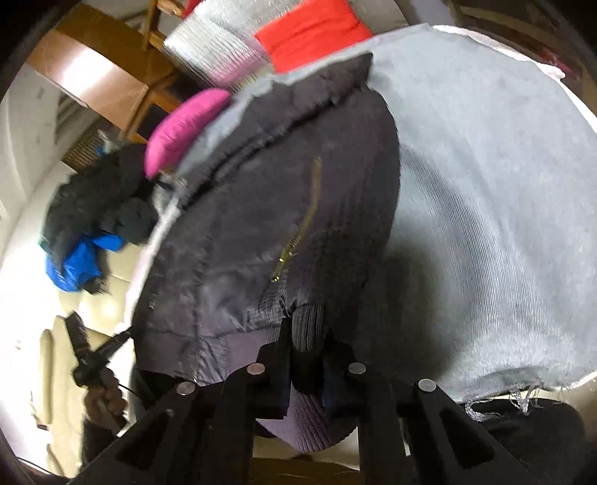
### Let me know the depth of the jacket at (269, 209).
238 millimeters.

### What's the as-the-crow-flies distance from point (270, 384) to point (335, 385)?
23 millimeters.

